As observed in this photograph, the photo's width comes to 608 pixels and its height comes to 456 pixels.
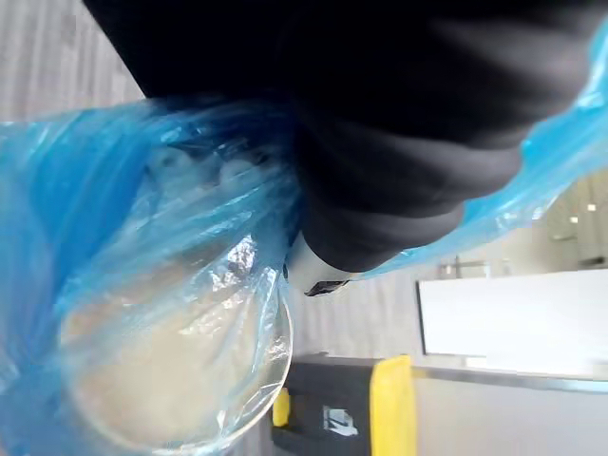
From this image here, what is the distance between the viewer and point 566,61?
0.037m

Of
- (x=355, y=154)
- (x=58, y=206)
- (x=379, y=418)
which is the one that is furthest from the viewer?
(x=379, y=418)

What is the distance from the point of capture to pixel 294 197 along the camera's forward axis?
9.9cm

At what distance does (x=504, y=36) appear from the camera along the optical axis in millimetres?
35

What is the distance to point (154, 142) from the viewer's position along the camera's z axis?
0.286 feet

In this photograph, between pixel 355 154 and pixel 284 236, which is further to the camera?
pixel 284 236

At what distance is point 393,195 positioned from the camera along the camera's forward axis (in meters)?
0.056

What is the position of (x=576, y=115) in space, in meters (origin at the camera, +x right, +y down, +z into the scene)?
(0.101, -0.046, 0.106)

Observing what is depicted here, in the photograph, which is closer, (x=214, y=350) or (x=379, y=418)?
(x=214, y=350)

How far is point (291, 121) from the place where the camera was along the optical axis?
0.086 meters

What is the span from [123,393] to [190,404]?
0.089 ft

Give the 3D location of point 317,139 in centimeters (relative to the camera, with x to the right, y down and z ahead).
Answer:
(0.2, -2.0, 5.9)

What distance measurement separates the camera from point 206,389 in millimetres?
129

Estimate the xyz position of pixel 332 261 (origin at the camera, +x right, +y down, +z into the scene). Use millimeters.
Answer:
(7, 7, 84)

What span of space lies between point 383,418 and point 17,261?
0.979 metres

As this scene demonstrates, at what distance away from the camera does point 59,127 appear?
9.1 cm

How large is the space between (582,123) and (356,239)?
11.2 centimetres

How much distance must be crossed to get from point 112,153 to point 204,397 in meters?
0.107

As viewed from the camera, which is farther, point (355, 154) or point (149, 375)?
point (149, 375)

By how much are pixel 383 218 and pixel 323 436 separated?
3.596 feet

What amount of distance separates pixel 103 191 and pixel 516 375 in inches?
48.39

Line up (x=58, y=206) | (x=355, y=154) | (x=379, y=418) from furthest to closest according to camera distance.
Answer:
(x=379, y=418), (x=58, y=206), (x=355, y=154)

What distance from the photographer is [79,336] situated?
0.357 ft
